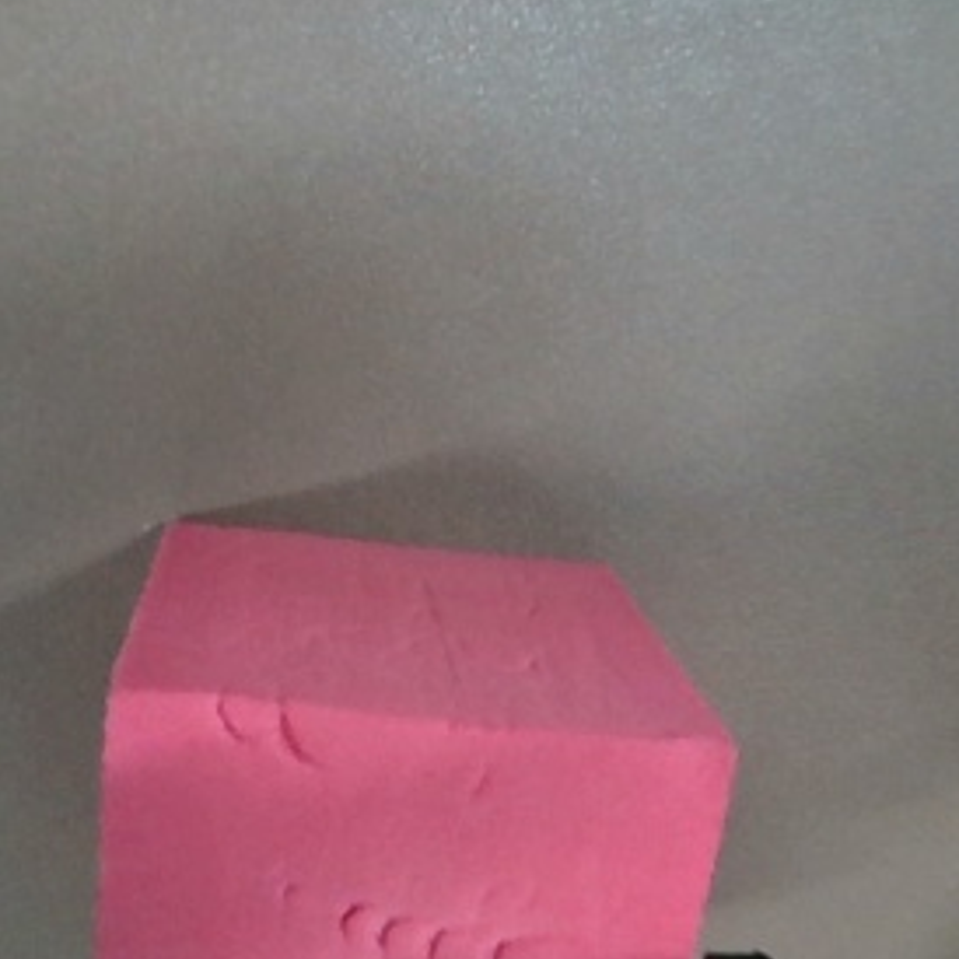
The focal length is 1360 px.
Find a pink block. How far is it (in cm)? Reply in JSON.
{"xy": [421, 782], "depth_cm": 13.3}
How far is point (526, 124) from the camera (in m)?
0.17
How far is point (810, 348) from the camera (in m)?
0.18
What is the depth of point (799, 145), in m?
0.18
